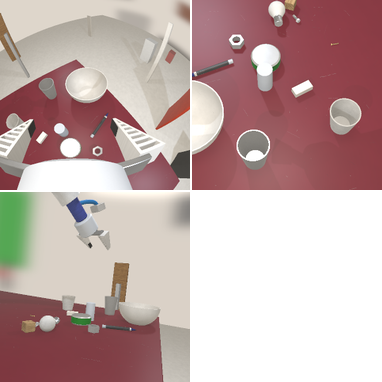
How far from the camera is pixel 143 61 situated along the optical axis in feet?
6.94

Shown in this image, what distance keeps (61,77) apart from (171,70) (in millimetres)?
2709

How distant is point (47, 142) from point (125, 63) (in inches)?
81.62

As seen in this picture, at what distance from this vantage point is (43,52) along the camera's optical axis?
2.21 m

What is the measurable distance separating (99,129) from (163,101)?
167.2cm

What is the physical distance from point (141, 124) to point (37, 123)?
1.35 m

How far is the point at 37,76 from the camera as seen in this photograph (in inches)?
68.23

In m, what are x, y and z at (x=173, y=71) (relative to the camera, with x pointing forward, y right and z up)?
(2.029, 2.113, 0.535)

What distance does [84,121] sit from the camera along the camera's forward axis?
448 millimetres

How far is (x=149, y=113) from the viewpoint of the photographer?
142.5cm

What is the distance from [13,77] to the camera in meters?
1.70

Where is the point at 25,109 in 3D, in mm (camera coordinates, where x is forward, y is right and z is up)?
(450, -376, -90)

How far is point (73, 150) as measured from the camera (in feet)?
1.13

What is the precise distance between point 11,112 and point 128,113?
64.6 cm

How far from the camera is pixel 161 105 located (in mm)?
1508

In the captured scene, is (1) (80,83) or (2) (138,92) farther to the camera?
(2) (138,92)

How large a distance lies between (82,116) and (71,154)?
0.598ft

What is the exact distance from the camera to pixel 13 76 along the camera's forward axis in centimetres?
172.1

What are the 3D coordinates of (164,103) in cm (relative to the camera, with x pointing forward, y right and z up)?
(152.9, 127.8, -17.0)
